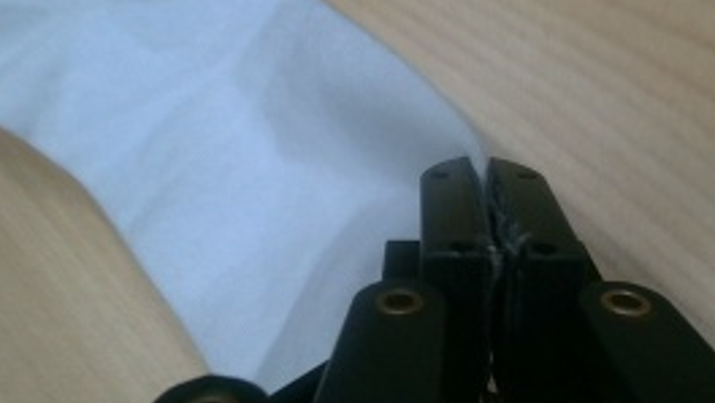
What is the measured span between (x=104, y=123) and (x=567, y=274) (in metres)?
0.155

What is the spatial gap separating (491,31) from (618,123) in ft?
0.154

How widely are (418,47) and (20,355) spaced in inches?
5.48

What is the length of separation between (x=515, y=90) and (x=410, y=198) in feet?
0.153

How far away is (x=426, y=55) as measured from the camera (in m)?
0.175

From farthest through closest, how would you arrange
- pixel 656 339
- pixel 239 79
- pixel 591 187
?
1. pixel 239 79
2. pixel 591 187
3. pixel 656 339

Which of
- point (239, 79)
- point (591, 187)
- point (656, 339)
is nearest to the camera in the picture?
point (656, 339)

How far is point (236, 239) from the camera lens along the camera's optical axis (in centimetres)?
16.3

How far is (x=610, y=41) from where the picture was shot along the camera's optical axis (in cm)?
16.4

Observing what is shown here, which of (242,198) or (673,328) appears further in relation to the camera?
(242,198)

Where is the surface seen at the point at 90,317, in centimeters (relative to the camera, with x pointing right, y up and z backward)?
(-7.1, -3.1, -16.7)

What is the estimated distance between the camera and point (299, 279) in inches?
5.96

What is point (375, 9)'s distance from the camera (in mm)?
184

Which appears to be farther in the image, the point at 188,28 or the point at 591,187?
the point at 188,28

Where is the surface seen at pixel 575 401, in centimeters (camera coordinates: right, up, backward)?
(2.8, -2.6, -7.5)

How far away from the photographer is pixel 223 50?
18.3 cm

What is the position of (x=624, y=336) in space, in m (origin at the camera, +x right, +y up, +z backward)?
(0.030, -0.015, -0.064)

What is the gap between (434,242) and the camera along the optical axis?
0.080 meters

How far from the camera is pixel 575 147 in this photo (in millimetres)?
156

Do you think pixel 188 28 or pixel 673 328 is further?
pixel 188 28

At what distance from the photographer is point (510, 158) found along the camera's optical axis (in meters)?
0.158

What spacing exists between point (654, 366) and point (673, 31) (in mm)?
138

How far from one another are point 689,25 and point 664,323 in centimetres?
13.1
